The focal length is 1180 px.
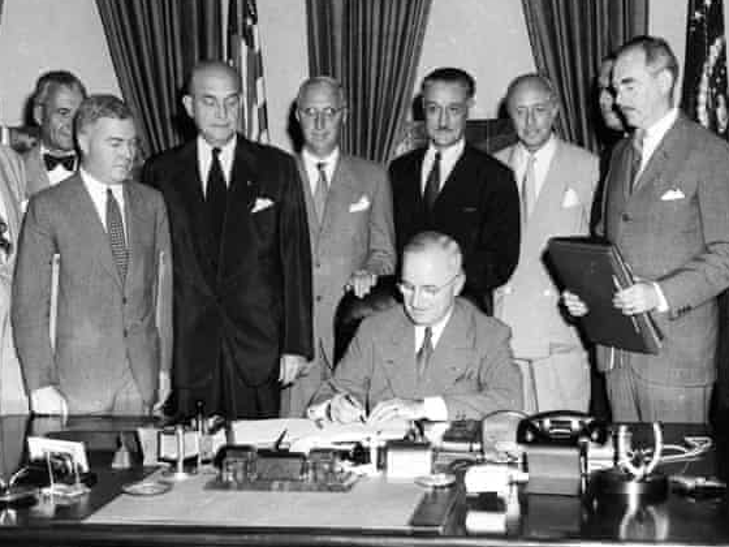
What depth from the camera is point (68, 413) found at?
4.15 metres

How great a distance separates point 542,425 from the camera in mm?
3013

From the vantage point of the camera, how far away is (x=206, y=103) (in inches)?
186

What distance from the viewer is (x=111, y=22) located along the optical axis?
24.5ft

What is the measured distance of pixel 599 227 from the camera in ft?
15.5

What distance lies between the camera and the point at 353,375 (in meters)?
3.80

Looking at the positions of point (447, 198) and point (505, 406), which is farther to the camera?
point (447, 198)

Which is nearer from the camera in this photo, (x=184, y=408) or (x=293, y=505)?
(x=293, y=505)

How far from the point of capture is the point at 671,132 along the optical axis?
4.08 meters

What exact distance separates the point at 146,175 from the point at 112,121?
2.30 ft

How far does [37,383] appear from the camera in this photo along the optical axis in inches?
161

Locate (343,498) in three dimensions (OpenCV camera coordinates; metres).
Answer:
(-0.05, 0.53, 2.77)

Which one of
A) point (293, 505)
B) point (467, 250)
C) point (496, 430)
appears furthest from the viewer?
point (467, 250)

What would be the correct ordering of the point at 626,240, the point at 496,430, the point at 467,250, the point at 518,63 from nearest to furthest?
the point at 496,430, the point at 626,240, the point at 467,250, the point at 518,63

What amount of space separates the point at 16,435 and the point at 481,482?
155cm

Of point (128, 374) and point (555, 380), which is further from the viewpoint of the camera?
point (555, 380)

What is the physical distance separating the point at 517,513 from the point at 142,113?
531cm

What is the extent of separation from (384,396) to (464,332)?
32 centimetres

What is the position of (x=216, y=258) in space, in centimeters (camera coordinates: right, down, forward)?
(-59, -6, 473)

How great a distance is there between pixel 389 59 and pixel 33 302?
354 centimetres

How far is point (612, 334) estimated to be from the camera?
4.09m

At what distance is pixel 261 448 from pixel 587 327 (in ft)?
4.90

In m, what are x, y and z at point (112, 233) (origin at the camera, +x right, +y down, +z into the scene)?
(-0.91, -0.14, 4.26)
